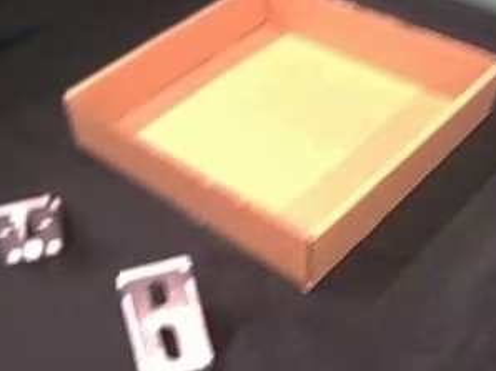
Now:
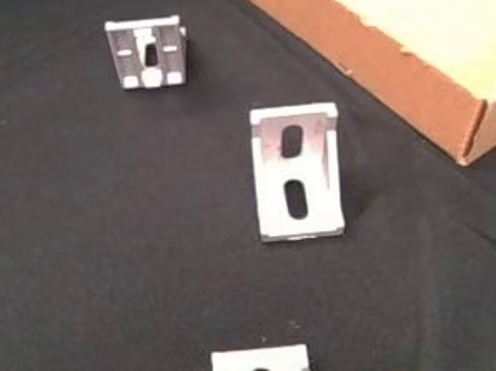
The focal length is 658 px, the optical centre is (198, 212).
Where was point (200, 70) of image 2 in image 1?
[77, 235]
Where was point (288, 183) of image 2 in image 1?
[161, 330]
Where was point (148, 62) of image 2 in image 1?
[30, 233]
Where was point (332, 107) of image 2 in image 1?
[186, 260]
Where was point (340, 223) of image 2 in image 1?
[209, 359]
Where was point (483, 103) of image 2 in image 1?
[308, 239]
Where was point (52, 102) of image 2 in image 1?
out of view
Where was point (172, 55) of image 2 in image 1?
[47, 229]
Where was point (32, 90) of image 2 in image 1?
out of view
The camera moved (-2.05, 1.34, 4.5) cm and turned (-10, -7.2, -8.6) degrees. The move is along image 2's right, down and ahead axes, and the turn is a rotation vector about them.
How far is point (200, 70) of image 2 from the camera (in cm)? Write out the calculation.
Same point in image 1: (77, 235)
Lens distortion: small
Corrected for the turn = (77, 235) rotated by (10, 7.2, 8.6) degrees = (167, 108)
Disparity in y = 108 - 70 = 38 px
Pixels from centre = 108 - 212 = -104 px
Depth = (focal length * move down - pixels from centre * move ahead) / disparity = (658 * 1.34 - (-104) * 4.5) / 38 = (881.72 - (-468)) / 38 = 1349.72 / 38 = 35.5 cm
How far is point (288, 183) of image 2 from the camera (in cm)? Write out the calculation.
Same point in image 1: (161, 330)
Lens distortion: small
Corrected for the turn = (161, 330) rotated by (10, 7.2, 8.6) degrees = (235, 214)
Disparity in x = 235 - 288 = -53 px
Pixels from centre = 235 - 198 = 37 px
Depth = (focal length * move right - pixels from centre * move ahead) / disparity = (658 * (-2.05) - 37 * 4.5) / (-53) = (-1348.9 - 166.5) / (-53) = -1515.4 / (-53) = 28.6 cm
